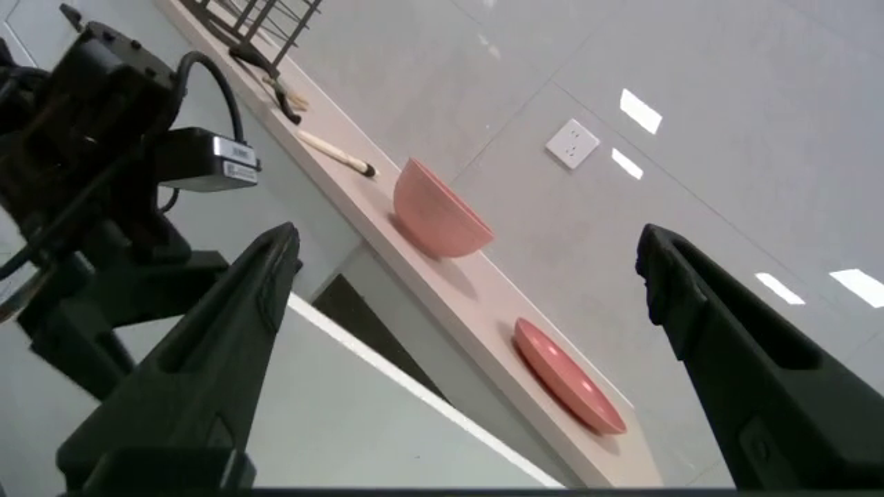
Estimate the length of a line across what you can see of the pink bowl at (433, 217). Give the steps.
Real span ~ 12.4 cm
Endpoints: (397, 181), (469, 253)
Span in pixels = sqrt((469 - 397)**2 + (253 - 181)**2) = 102 px
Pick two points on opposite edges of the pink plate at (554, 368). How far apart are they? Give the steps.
Real span ~ 14.4 cm
Endpoints: (516, 330), (618, 432)
Span in pixels = sqrt((618 - 516)**2 + (432 - 330)**2) = 144 px
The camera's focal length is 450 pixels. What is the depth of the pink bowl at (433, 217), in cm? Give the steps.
Depth = focal length * real span / span in pixels = 450 * 12.4 / 102 = 54.7 cm
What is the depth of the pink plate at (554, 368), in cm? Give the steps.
Depth = focal length * real span / span in pixels = 450 * 14.4 / 144 = 45.0 cm
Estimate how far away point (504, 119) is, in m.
1.080
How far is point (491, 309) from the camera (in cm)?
56.4
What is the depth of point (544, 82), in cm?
104.9
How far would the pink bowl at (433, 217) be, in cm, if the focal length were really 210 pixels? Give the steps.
Depth = focal length * real span / span in pixels = 210 * 12.4 / 102 = 25.5 cm
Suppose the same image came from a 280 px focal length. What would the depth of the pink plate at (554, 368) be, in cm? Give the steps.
Depth = focal length * real span / span in pixels = 280 * 14.4 / 144 = 28.0 cm
